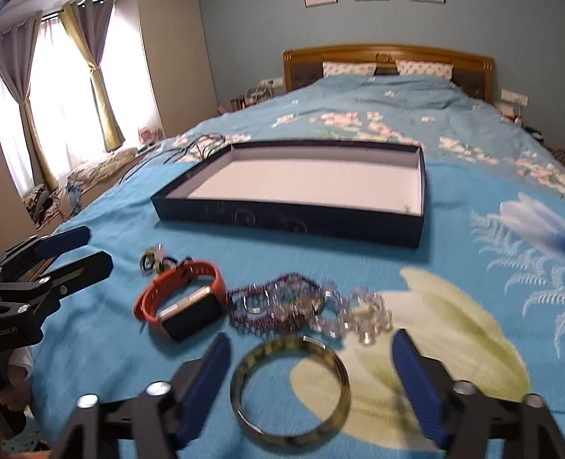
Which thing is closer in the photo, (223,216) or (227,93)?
(223,216)

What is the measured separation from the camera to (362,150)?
0.35 meters

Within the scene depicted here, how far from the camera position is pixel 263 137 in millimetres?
720

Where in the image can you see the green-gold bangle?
(291, 391)

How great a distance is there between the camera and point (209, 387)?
0.08 metres

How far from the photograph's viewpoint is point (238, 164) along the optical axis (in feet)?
1.38

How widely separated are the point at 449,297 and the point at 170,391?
0.549 feet

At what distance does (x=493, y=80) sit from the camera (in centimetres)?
139.1

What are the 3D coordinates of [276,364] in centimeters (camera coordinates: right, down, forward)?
(-0.5, 7.5, 13.5)

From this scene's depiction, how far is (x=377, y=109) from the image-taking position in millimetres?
954

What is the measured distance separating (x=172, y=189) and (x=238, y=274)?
192mm

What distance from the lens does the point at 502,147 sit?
66.0 centimetres

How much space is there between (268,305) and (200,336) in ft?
0.17

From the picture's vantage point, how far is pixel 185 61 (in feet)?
7.41

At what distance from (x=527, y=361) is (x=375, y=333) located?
0.332ft

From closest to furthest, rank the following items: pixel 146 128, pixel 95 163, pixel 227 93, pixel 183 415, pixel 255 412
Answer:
pixel 183 415
pixel 255 412
pixel 95 163
pixel 146 128
pixel 227 93

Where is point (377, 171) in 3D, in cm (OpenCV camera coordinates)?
(11.8, -7.7, 32.2)

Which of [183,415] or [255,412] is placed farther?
[255,412]
